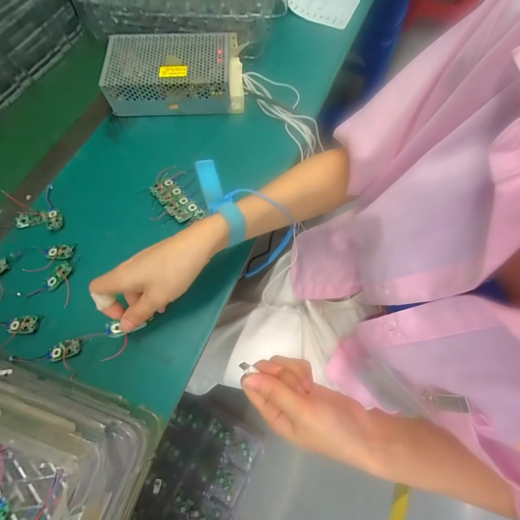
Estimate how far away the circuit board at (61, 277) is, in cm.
32.1
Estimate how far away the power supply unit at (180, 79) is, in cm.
40.9
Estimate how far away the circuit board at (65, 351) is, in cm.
29.2
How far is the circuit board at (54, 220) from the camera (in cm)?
34.9
